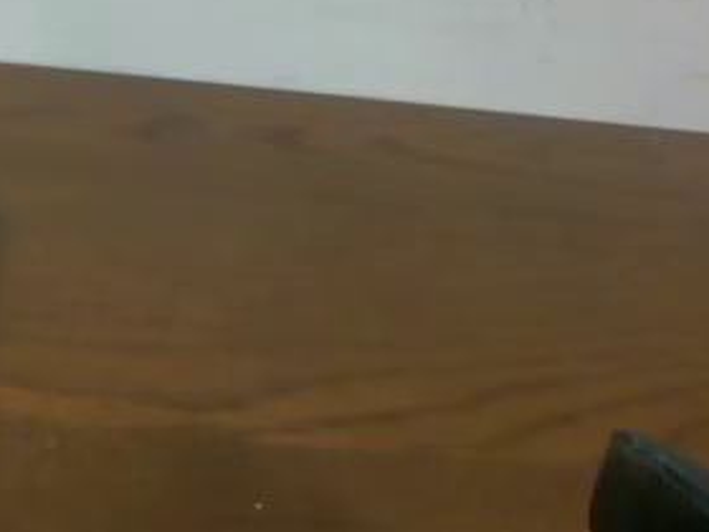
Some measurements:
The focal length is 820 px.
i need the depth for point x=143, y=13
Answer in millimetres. about 569 mm
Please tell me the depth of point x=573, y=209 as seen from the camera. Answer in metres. about 0.553 m
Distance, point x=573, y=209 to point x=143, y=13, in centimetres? about 32.1 cm
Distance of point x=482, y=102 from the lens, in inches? about 26.0 in
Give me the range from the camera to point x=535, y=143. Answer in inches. about 24.8 in
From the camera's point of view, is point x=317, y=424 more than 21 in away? no
